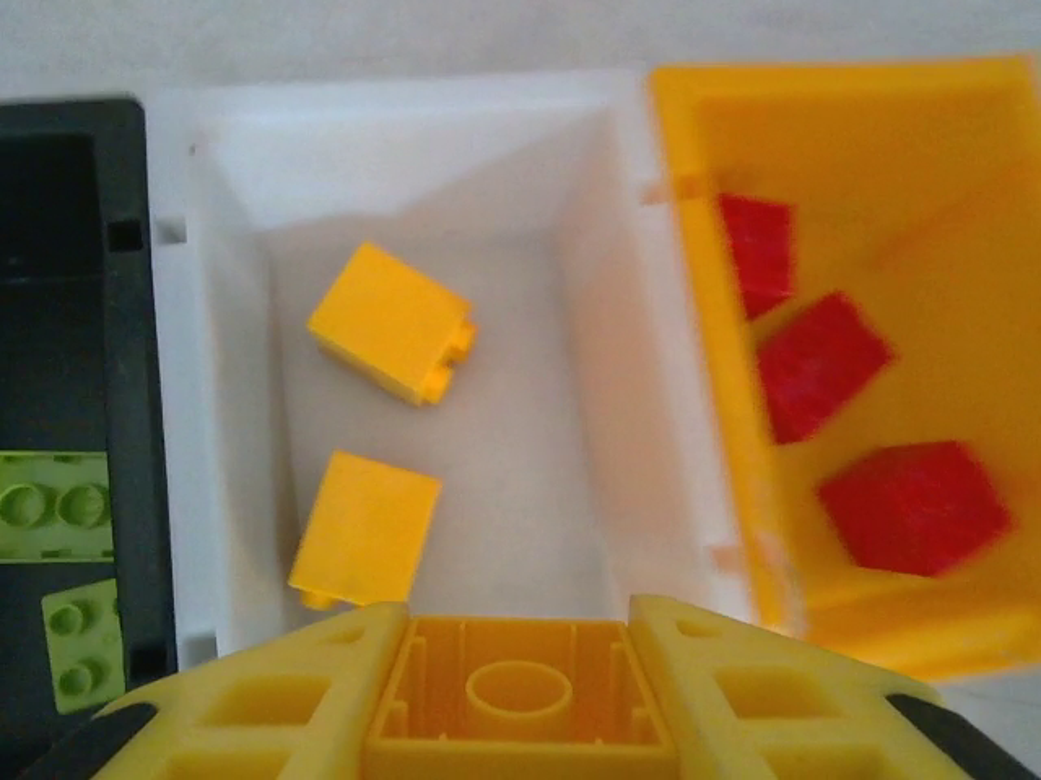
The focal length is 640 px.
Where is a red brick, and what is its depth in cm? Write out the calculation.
Pixel: (822, 361)
Edge pixels: (778, 329), (842, 405)
Size in the image = sqrt((842 - 778)^2 + (405 - 329)^2) = 99 px
Actual size: about 3.3 cm
Distance = focal length * actual size / size in the image = 640 * 3.3 / 99 = 21.3 cm
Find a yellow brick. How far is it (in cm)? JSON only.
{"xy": [521, 715], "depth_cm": 7.5}
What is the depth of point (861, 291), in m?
0.242
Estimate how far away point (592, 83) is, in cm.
16.1
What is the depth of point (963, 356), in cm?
20.1
